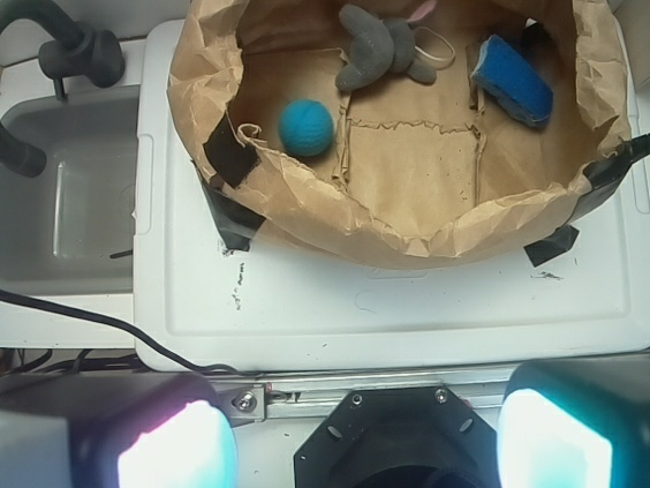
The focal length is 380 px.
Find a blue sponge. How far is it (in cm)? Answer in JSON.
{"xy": [514, 82], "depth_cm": 27.0}
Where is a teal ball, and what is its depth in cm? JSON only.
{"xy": [305, 128], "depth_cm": 27.2}
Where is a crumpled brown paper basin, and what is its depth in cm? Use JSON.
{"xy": [380, 240], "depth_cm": 16.7}
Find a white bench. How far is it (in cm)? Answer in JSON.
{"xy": [405, 308], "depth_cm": 29.0}
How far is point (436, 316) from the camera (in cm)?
28.9
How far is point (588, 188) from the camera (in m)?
0.166
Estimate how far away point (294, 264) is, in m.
0.296
